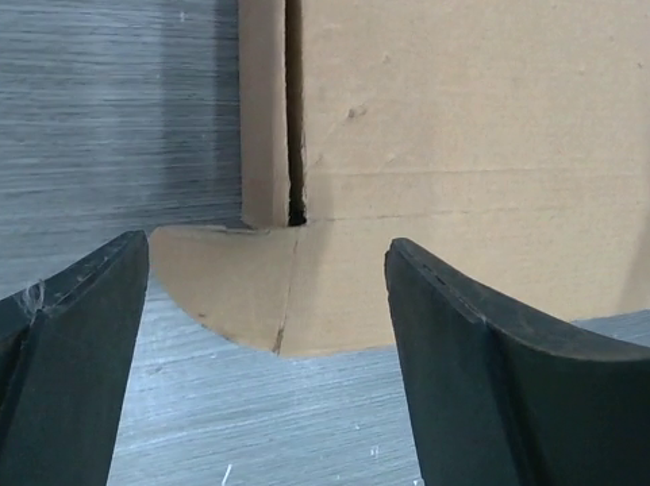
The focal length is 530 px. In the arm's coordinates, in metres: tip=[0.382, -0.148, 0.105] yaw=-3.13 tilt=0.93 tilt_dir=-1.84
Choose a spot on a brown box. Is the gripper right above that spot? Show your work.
Brown box: at (472, 42)
Going straight down, the gripper lands at: (192, 217)
Error right in the image ≈ 0.094 m
Error up in the image ≈ 0.071 m
Image right, in the arm's axes = (cos(yaw), sin(yaw)) = (cos(-3.13), sin(-3.13)) = (-1.000, -0.012)
Image up, in the arm's axes = (-sin(yaw), cos(yaw)) = (0.012, -1.000)
Move = error right × image right + error up × image up = 0.094 × (-1.000, -0.012) + 0.071 × (0.012, -1.000) = (-0.093, -0.072) m
New position = tip + move = (0.382, -0.148) + (-0.093, -0.072) = (0.289, -0.220) m
Length of the move = √((-0.093)² + (-0.072)²) = 0.118 m
Lined up (within 0.02 m)? 0.118 ≥ 0.02, so no
